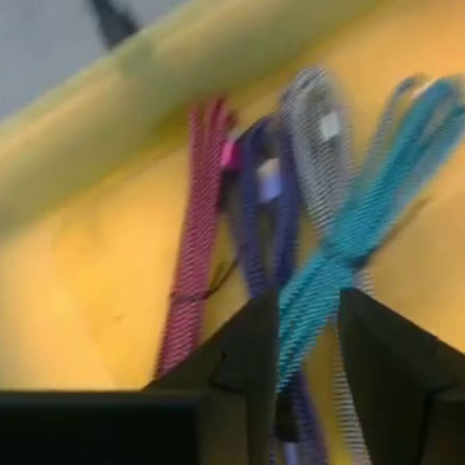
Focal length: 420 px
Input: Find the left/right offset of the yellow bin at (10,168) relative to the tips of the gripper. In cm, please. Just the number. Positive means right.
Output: -11.1
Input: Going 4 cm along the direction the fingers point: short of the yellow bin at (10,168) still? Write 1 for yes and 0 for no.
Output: 1
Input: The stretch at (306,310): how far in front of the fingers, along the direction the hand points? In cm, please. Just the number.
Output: 3.7
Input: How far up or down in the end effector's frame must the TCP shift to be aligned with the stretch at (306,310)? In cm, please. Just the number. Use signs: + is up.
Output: -2.2
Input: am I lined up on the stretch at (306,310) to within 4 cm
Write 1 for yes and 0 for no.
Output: 1
